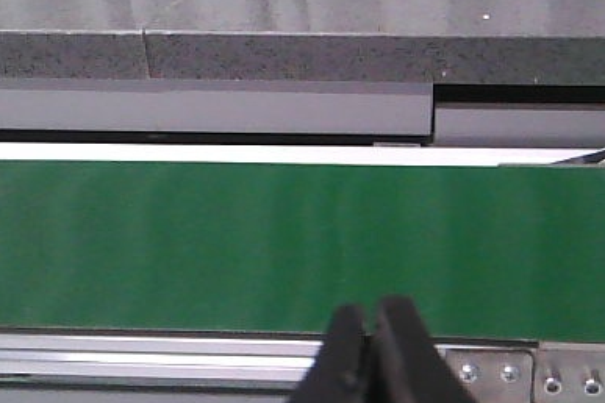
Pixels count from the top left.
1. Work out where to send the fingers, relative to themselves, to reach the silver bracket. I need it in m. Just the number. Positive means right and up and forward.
[+0.045, -0.116, +0.152]
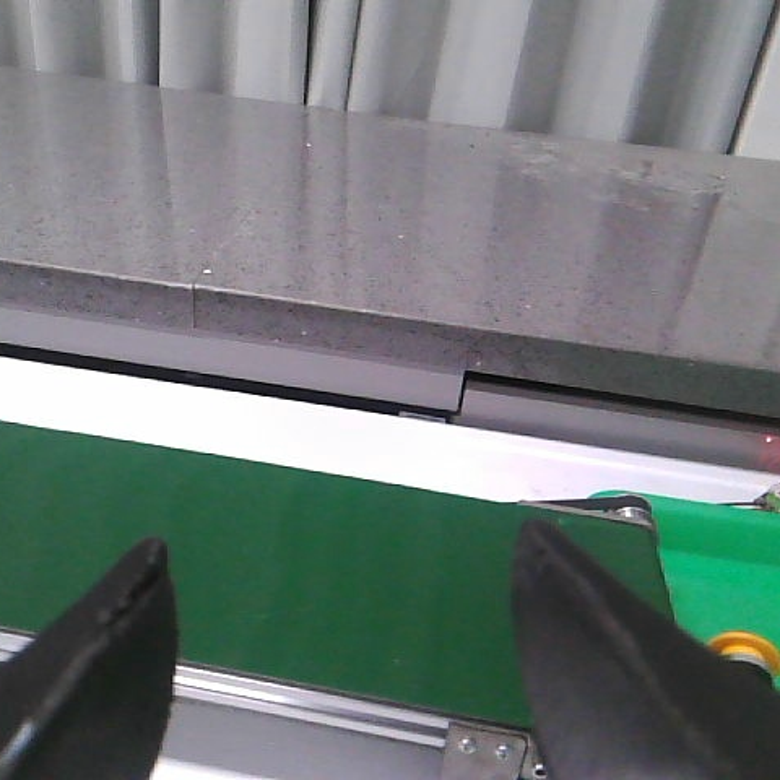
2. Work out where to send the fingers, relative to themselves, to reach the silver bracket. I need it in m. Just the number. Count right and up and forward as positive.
[+0.059, -0.208, +0.174]
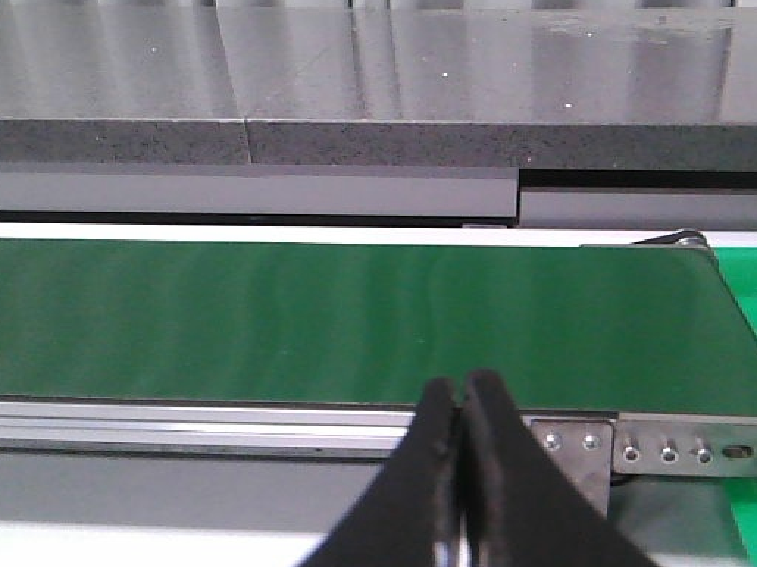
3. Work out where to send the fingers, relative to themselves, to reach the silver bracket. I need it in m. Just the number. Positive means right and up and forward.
[+0.047, -0.115, +0.151]
